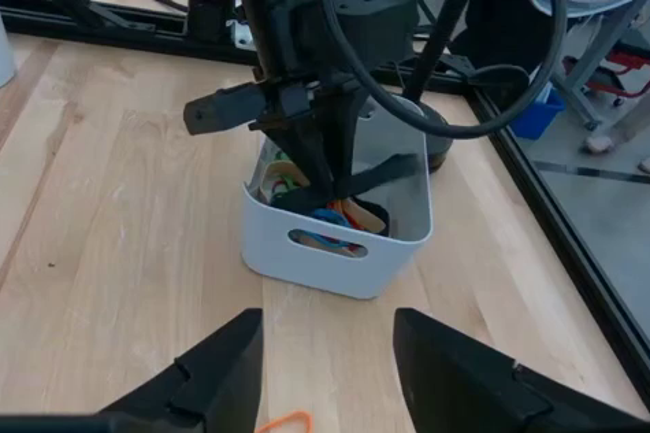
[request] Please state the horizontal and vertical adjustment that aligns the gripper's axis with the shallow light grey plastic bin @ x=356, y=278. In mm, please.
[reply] Right 44 mm / down 83 mm.
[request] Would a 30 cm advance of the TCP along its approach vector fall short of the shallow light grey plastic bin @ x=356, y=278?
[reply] No.
